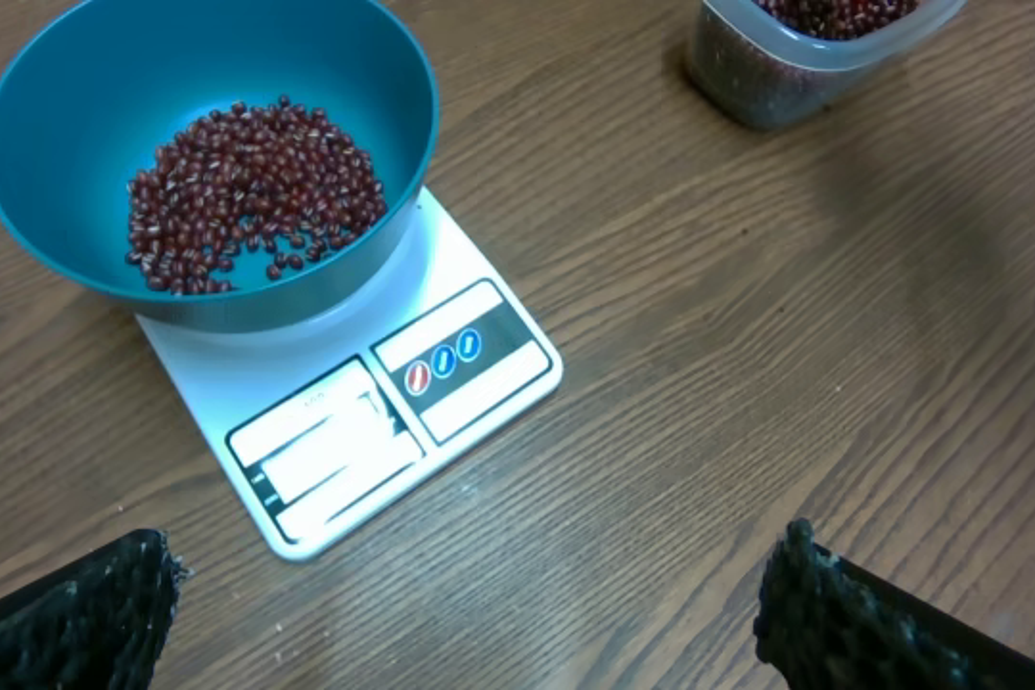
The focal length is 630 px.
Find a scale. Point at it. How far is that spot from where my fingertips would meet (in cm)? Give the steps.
Where the fingertips would meet: pixel (473, 567), depth ≈ 9.5 cm
Scale: pixel (344, 401), depth ≈ 27.4 cm
Forward = object depth - fingertip depth = 27.4 - 9.5 = 17.9 cm
Right of the fingertips ≈ -5.9 cm
Down from the fingertips ≈ -1.0 cm
Total distance = √(forward² + right² + down²) = √(17.9² + (-5.9)² + (-1.0)²) = 18.9 cm
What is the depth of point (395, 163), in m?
0.29
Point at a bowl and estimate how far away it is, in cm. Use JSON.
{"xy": [135, 64], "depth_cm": 27.7}
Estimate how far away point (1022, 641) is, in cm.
26.7
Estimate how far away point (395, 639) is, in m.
0.25
